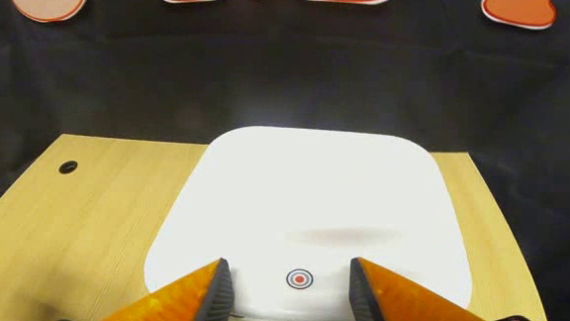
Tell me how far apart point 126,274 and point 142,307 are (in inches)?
16.69

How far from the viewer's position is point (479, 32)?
0.395 meters

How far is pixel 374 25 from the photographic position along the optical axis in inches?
16.39

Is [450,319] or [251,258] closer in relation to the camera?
[450,319]

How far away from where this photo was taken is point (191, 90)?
569mm

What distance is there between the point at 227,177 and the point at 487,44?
0.470 meters

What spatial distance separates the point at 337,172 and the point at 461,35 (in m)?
0.366

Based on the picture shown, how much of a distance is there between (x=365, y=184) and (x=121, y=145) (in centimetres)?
66.8

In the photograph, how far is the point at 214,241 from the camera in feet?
0.626

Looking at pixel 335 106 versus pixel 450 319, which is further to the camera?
pixel 335 106

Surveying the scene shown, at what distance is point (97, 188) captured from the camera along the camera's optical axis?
59.4 centimetres

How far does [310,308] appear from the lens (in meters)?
0.157

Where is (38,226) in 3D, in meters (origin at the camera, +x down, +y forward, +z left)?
(0.171, 0.494, 0.506)

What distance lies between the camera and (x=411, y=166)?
250mm

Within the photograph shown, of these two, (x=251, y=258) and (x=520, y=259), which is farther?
(x=520, y=259)

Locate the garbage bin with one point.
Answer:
(309, 210)

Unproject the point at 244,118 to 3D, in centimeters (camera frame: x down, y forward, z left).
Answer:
(-9.3, 61.6, 7.9)

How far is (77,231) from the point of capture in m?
0.501
